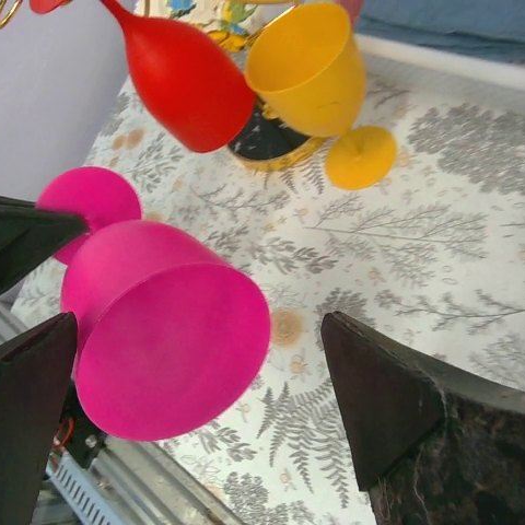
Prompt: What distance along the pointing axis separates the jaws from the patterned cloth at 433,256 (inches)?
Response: 6.6 inches.

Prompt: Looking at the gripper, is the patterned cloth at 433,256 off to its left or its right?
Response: Right.

